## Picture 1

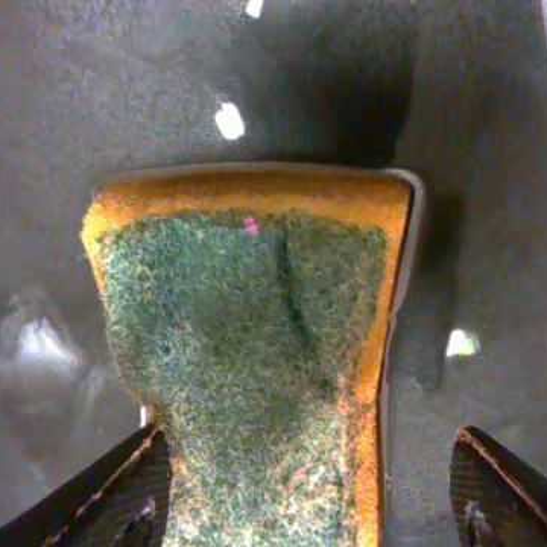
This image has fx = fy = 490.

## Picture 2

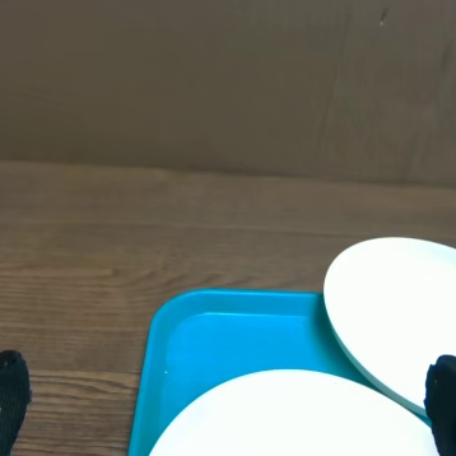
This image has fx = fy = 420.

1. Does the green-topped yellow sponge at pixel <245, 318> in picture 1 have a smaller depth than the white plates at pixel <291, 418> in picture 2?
Yes.
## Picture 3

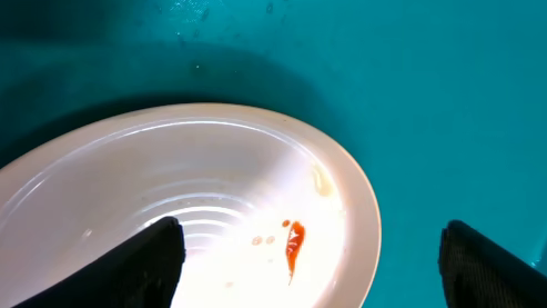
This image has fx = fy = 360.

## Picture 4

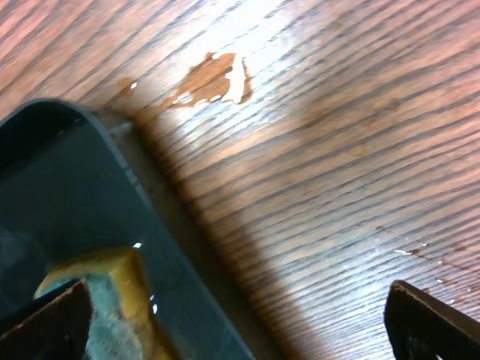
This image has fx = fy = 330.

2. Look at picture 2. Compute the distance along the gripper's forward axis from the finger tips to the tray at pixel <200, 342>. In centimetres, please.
17.7
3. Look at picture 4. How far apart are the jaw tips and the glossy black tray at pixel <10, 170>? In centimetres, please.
15.1
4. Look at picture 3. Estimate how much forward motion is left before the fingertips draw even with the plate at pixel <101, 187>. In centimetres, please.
3.7
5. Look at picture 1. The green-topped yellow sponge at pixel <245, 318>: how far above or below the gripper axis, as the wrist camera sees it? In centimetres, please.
up 2.6
